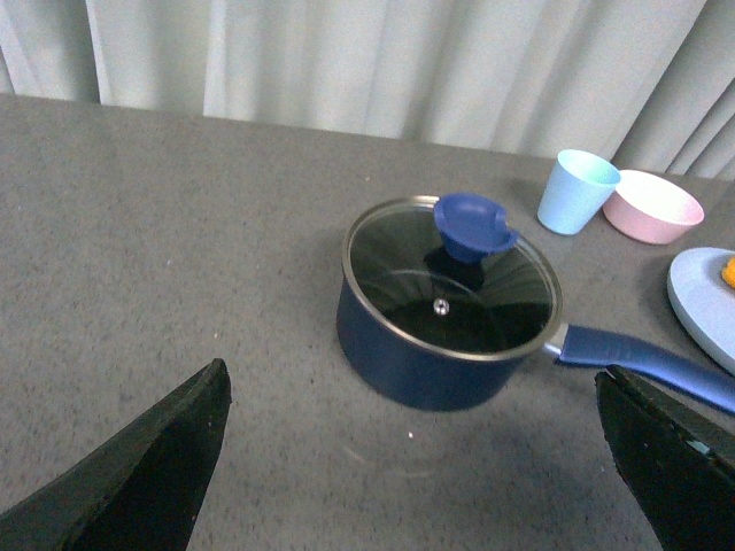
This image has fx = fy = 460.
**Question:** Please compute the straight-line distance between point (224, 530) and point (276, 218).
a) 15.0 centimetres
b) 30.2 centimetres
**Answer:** b)

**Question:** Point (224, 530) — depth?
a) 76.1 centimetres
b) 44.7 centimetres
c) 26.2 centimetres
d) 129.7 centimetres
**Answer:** c)

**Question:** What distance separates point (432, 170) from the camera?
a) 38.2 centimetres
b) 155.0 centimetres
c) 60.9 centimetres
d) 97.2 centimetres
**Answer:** c)

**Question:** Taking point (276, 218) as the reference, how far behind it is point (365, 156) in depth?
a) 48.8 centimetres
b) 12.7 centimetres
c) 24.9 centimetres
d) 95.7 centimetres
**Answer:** b)

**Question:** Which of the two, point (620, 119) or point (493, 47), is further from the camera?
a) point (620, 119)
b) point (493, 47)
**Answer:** a)

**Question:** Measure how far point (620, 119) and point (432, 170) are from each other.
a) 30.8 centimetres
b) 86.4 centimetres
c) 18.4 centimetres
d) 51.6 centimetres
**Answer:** a)

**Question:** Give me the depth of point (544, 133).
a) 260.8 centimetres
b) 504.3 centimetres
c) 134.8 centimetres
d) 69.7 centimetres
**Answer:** d)

